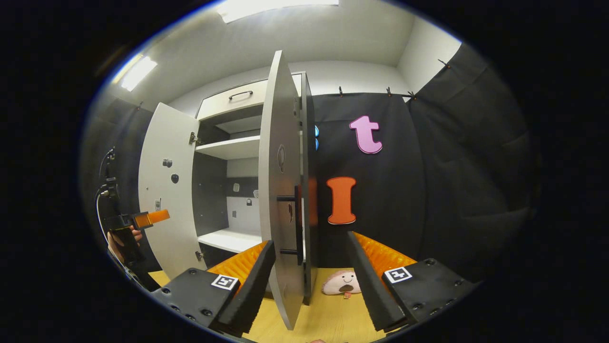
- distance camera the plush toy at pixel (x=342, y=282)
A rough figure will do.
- approx. 51 cm
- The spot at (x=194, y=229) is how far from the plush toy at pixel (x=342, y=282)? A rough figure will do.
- approx. 71 cm
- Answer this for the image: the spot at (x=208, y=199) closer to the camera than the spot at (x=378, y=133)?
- yes
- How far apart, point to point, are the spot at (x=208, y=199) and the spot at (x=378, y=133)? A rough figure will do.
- approx. 109 cm
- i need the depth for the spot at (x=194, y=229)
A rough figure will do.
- approx. 51 cm
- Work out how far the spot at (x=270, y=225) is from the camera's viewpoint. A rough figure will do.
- approx. 19 cm
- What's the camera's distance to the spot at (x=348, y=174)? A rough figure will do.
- approx. 89 cm
